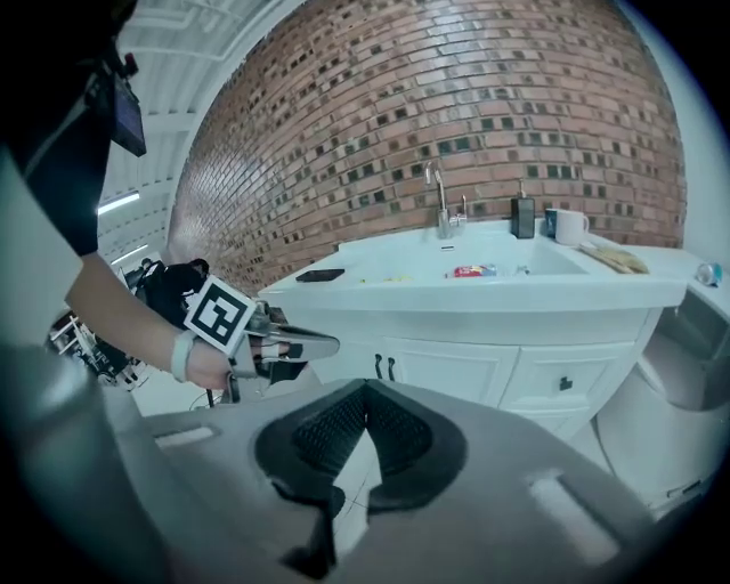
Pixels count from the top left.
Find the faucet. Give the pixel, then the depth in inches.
440,201, 21 inches
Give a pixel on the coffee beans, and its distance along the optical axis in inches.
I can't tell, because I don't see any coffee beans.
